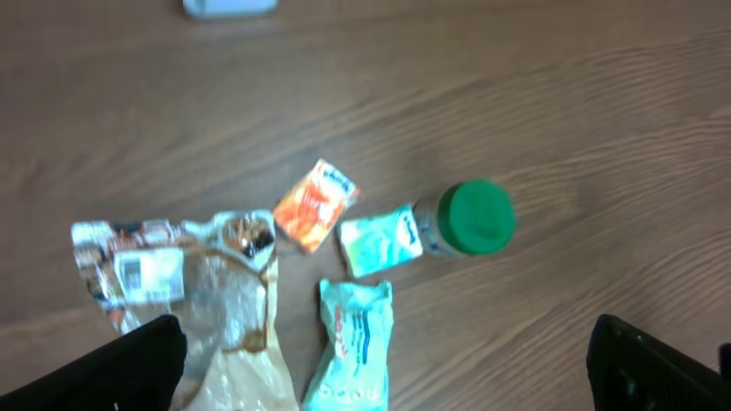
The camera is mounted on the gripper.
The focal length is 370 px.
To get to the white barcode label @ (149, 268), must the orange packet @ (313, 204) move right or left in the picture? Left.
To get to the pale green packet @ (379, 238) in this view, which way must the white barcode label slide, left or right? Right.
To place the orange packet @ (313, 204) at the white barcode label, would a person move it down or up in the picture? Down.
